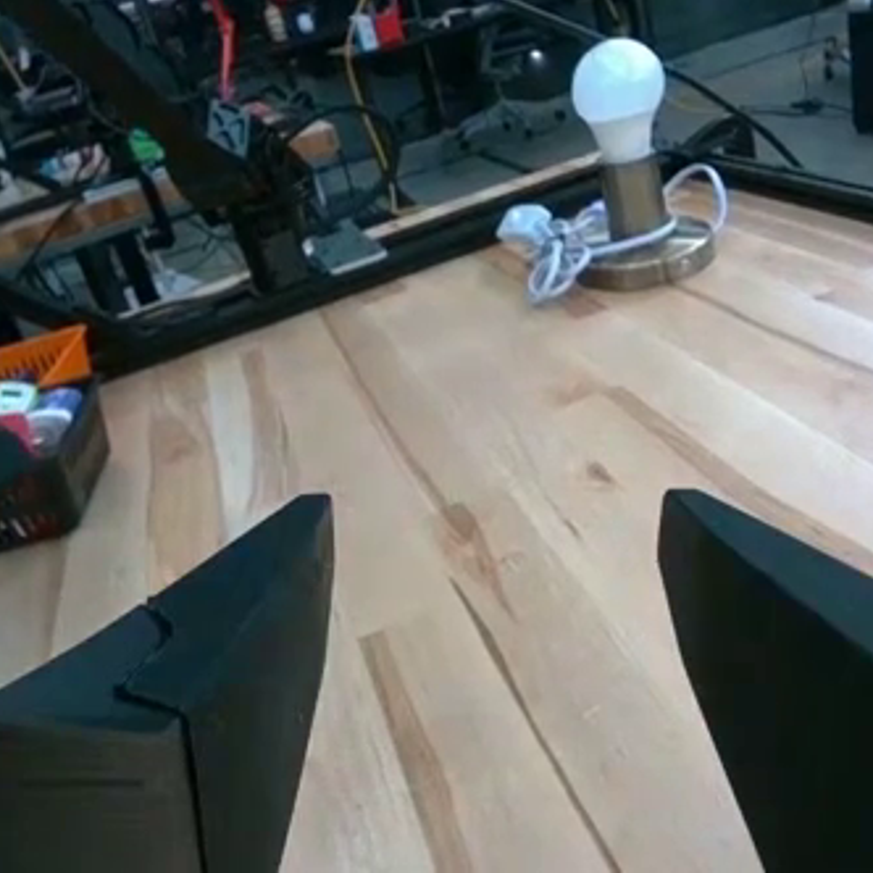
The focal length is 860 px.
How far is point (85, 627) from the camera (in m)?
0.394
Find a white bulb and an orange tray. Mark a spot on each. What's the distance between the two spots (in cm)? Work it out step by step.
White bulb: at (616, 74), depth ≈ 57.3 cm
Orange tray: at (61, 369), depth ≈ 57.5 cm
Offset in the image plane ≈ 42.0 cm
Depth offset = 57.5 - 57.3 = 0.2 cm
Straight-line distance = √(offset in the image plane² + depth offset²) = √(42.0² + 0.2²) = 42.0 cm
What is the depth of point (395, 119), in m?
4.099
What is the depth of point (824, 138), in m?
3.539
